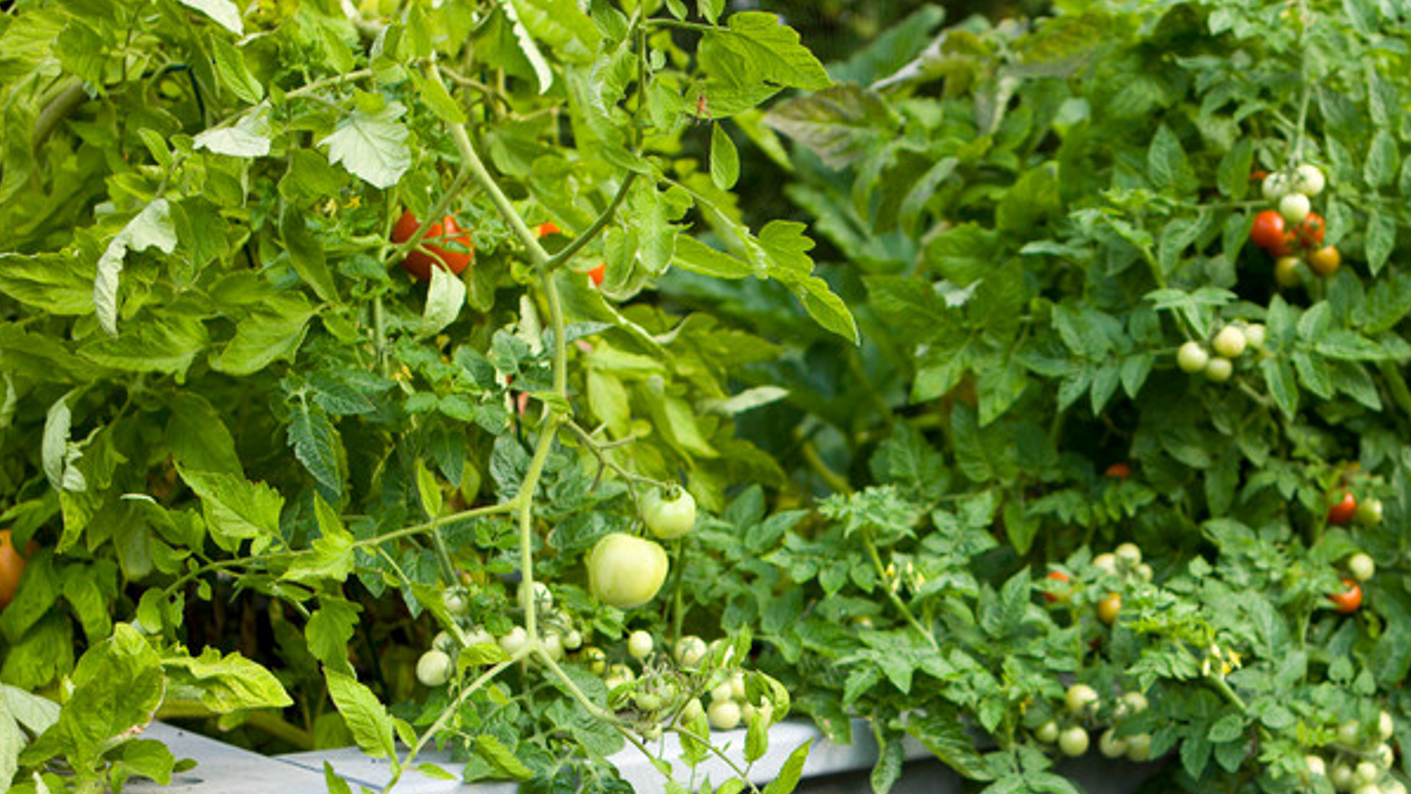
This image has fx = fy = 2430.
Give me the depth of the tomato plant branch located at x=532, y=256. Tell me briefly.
About 1.99 m from the camera.

